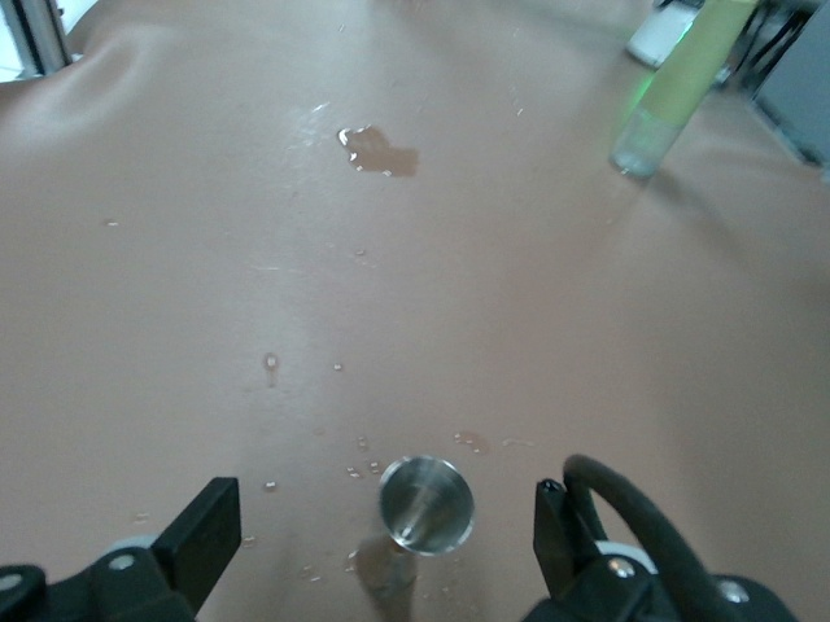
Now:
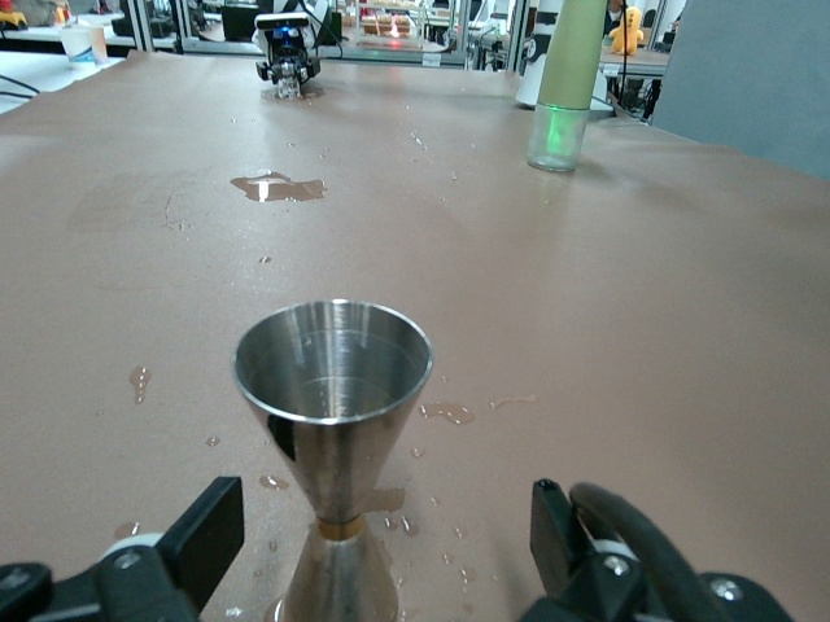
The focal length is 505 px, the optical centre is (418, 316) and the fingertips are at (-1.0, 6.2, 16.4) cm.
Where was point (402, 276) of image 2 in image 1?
[466, 293]
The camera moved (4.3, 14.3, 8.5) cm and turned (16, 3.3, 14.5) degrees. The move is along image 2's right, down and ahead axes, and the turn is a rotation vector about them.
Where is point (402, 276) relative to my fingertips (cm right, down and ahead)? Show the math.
In image 1: (466, 293)
Lens distortion: small
With the camera's turn undone = (466, 293) rotated by (-16, -3.3, -14.5) degrees = (448, 427)
Shift in y = 427 - 276 = 151 px
Pixels from centre = 427 - 316 = 111 px
Depth = (focal length · move down - pixels from centre · move ahead) / shift = (505 · 14.3 - 111 · 8.5) / 151 = (7221.5 - 943.5) / 151 = 6278 / 151 = 41.6 cm
Right of the camera = (x - centre x) · depth / focal length = (402 - 418) · 41.6 / 505 = -1.3 cm
Down from the camera = (y - centre y) · depth / focal length = (276 - 316) · 41.6 / 505 = -3.3 cm
Offset = (right, down, depth) - fingertips = (-1.3, -3.3, 41.6) - (-1.0, 6.2, 16.4) = (-0.3, -9.5, 25.2) cm
Would the fingertips close on that exact spot? no
